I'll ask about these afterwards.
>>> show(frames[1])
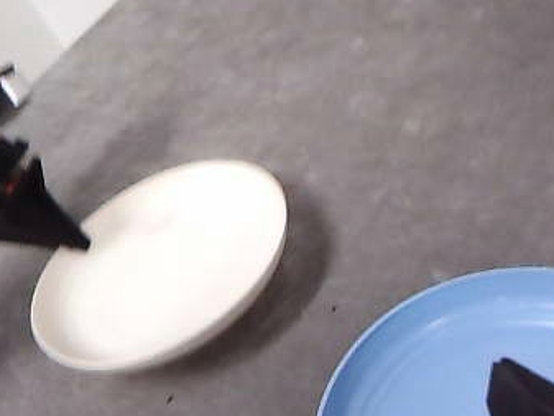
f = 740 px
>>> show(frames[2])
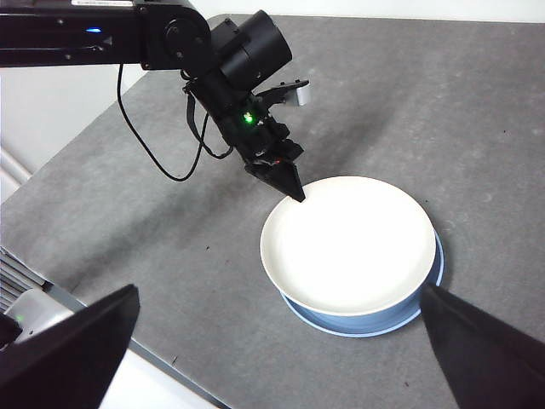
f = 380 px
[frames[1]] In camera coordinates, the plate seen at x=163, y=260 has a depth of 55.2 cm.
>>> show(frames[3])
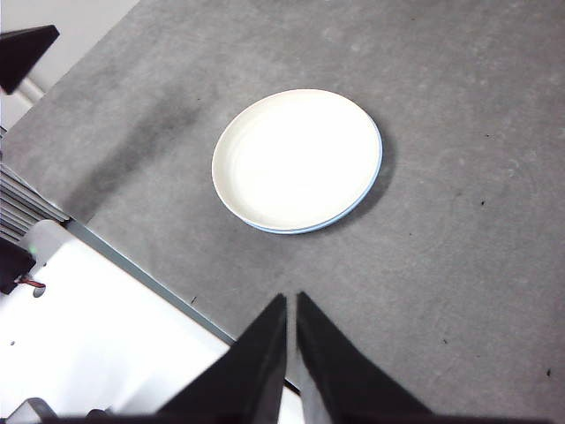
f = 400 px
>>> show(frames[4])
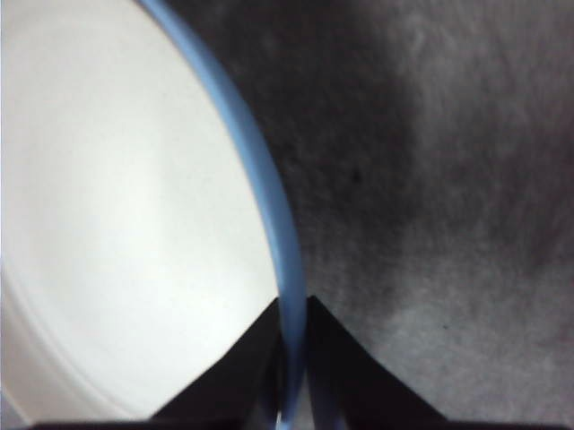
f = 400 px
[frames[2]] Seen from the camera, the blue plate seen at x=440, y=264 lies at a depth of 44.5 cm.
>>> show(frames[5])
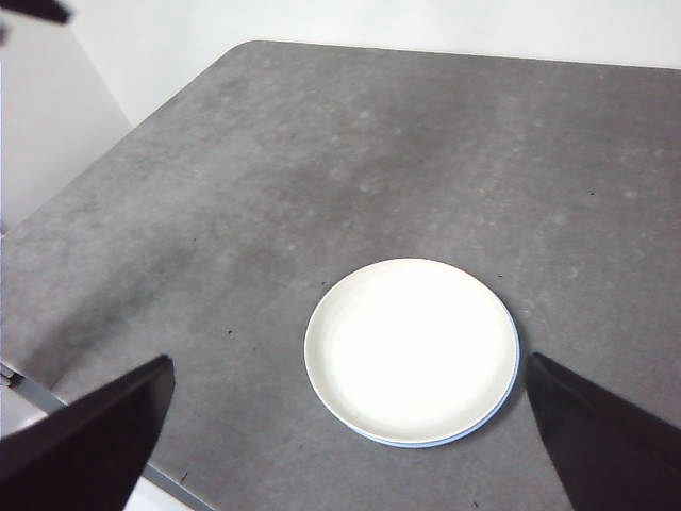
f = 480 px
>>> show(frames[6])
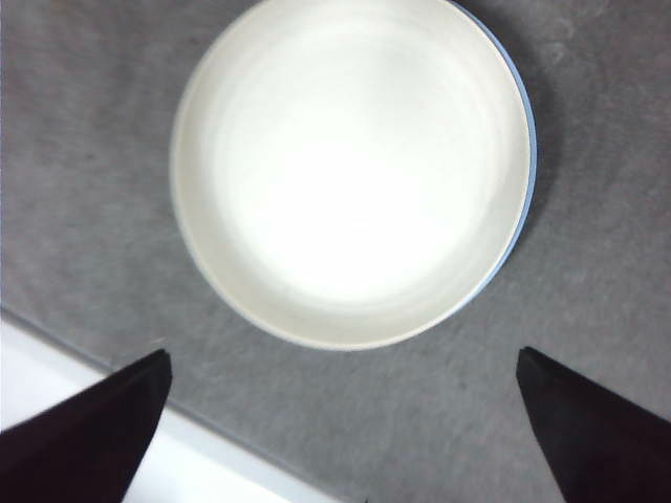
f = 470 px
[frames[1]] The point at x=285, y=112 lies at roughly 64.1 cm from the camera.
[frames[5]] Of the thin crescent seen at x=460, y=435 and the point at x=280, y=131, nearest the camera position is the thin crescent seen at x=460, y=435.
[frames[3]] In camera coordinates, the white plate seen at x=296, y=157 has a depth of 49.7 cm.
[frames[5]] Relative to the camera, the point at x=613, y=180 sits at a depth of 59.2 cm.
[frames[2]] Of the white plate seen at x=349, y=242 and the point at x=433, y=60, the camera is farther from the point at x=433, y=60.
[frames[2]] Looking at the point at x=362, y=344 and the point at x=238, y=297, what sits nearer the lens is the point at x=362, y=344.
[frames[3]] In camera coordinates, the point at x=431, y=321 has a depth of 37.3 cm.
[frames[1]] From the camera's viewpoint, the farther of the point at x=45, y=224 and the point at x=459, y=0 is the point at x=459, y=0.
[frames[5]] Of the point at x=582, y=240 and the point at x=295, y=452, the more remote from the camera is the point at x=582, y=240.
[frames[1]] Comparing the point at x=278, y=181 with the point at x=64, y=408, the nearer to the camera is the point at x=64, y=408.
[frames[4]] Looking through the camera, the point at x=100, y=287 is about 19.1 cm away.
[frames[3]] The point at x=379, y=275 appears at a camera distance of 40.6 cm.
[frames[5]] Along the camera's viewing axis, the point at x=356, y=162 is 71.2 cm out.
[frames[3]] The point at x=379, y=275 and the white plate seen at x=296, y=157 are 18.1 cm apart.
